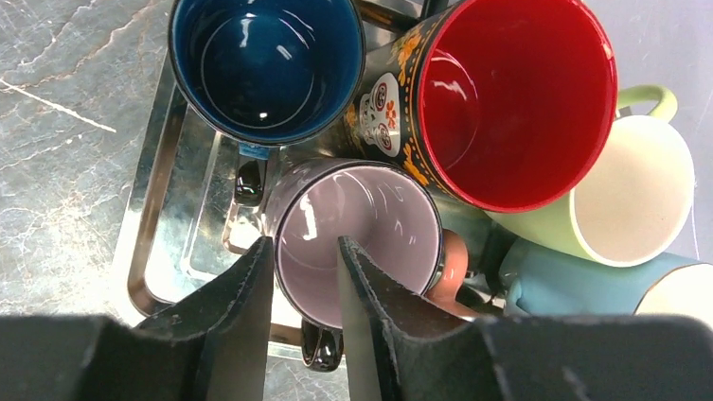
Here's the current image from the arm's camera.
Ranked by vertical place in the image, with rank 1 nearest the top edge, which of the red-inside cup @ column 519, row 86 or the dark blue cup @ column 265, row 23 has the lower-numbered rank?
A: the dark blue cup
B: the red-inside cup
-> A: the dark blue cup
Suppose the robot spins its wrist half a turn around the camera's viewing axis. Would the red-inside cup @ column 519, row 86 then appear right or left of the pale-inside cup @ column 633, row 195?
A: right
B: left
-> A: right
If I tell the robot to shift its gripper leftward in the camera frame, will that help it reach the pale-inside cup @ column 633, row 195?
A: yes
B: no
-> B: no
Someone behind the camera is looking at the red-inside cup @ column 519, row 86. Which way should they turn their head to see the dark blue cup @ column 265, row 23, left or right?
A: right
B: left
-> B: left
